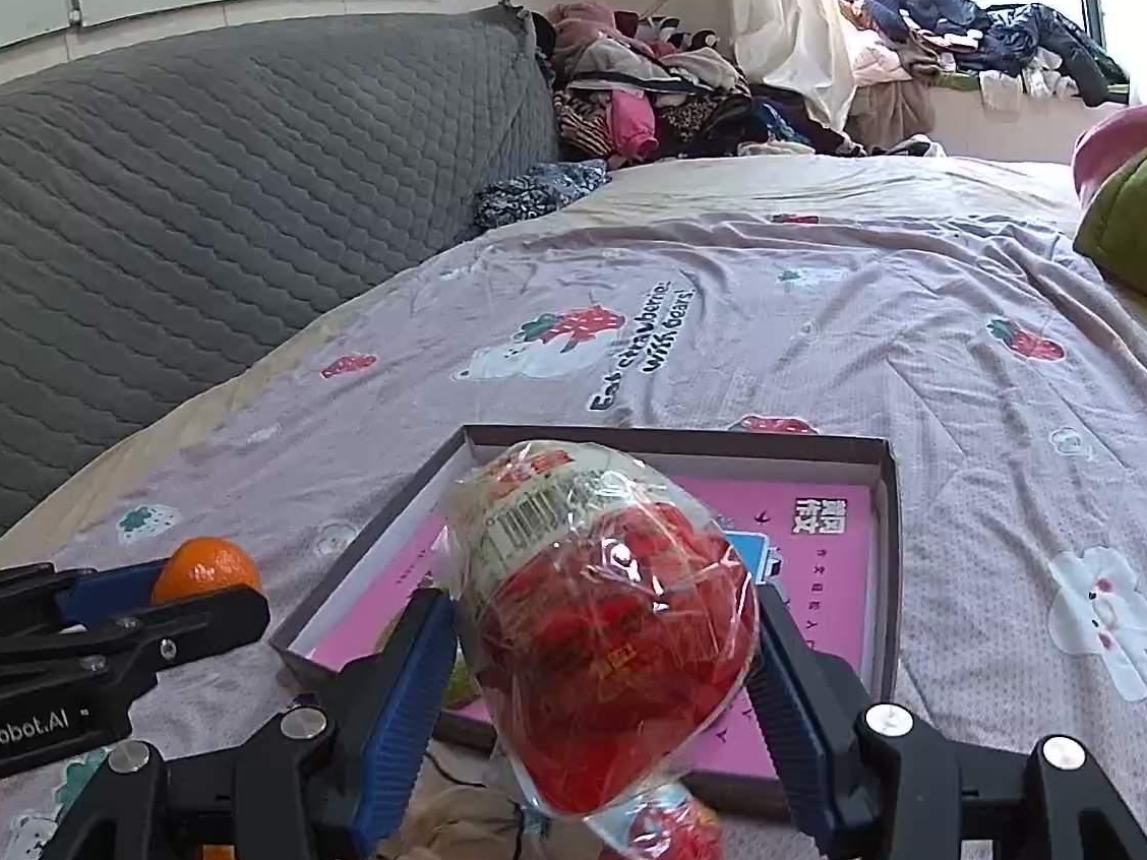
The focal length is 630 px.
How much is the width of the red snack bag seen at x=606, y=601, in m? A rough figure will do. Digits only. 0.05
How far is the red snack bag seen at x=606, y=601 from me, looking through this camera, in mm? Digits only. 92
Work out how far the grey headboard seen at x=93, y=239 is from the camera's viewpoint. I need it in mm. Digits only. 605
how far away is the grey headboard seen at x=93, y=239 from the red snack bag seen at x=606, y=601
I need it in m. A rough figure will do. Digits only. 0.90
